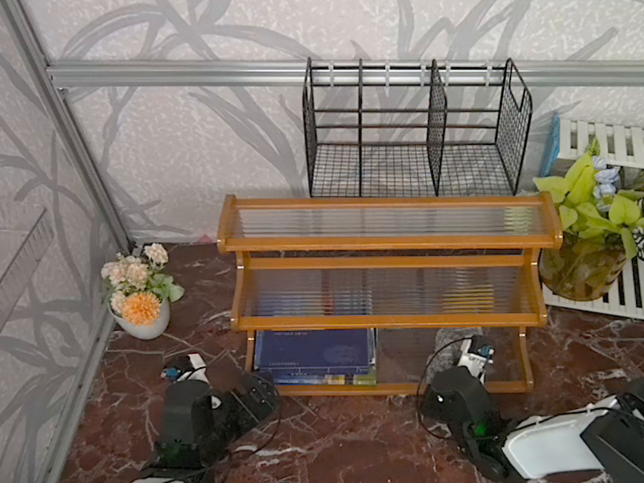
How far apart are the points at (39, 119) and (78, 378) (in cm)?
46.4
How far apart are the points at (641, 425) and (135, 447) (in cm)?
76.0
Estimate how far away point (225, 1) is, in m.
0.891
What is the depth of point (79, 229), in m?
1.109
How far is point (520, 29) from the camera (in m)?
0.933
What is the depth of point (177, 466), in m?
0.706
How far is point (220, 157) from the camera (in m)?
1.117
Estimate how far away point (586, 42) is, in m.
0.951
